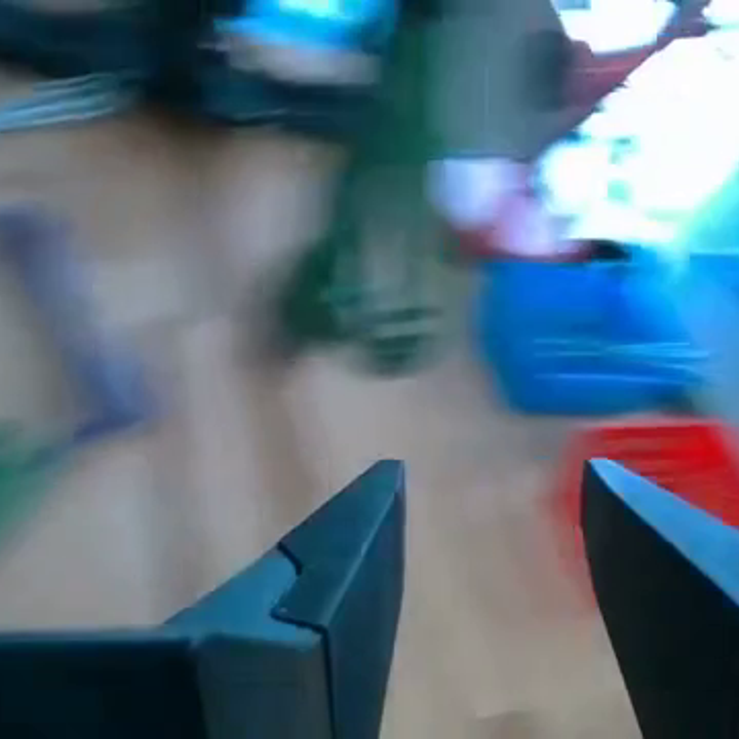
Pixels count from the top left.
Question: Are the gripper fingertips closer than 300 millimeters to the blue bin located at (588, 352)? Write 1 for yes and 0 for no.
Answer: 0

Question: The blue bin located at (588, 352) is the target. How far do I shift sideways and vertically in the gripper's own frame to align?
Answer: 100 millimeters right, 109 millimeters down

